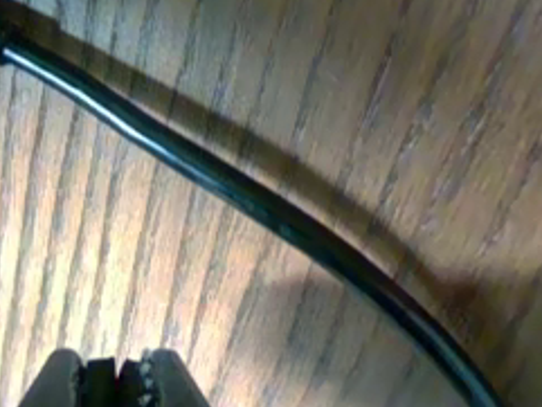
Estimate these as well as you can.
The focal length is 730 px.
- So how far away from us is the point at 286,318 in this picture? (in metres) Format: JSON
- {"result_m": 0.112}
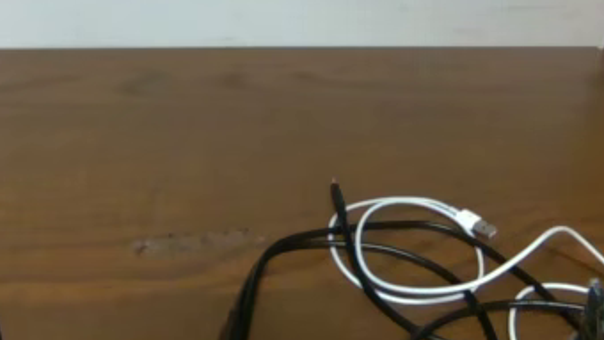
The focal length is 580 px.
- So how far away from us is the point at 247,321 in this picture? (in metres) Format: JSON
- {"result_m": 0.310}
